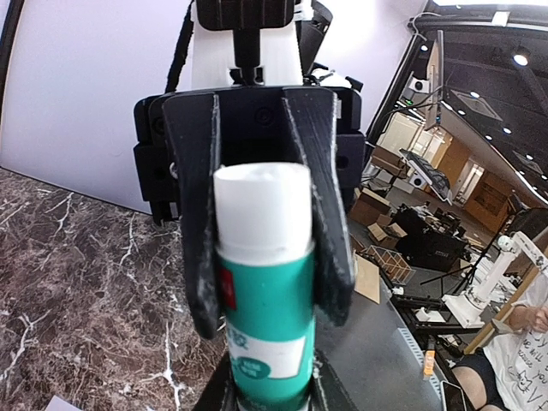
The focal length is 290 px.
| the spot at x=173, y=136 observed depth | 8.3 centimeters. |
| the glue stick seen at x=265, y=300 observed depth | 5.8 centimeters. |
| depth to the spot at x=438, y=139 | 437.5 centimeters. |
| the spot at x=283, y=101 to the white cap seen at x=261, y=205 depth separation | 4.3 centimeters. |
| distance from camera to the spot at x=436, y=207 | 402.1 centimeters. |
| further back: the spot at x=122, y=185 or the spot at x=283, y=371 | The spot at x=122, y=185. |
